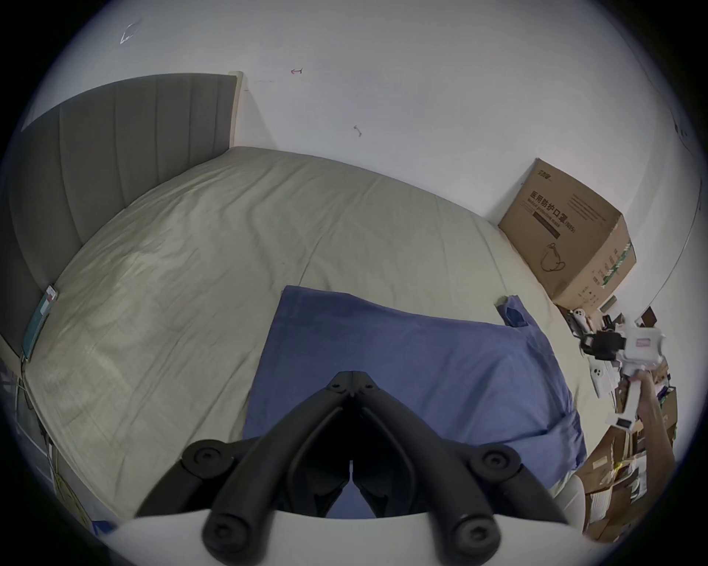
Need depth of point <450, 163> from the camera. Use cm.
Point <450, 163> sits about 83.1 cm away.
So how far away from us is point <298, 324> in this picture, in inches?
It's roughly 9.9 in from the lens.
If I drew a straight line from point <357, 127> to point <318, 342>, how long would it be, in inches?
Close to 35.7 in.
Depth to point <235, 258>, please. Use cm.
Around 29.6 cm.
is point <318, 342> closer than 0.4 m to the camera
yes
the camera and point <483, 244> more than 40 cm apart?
yes
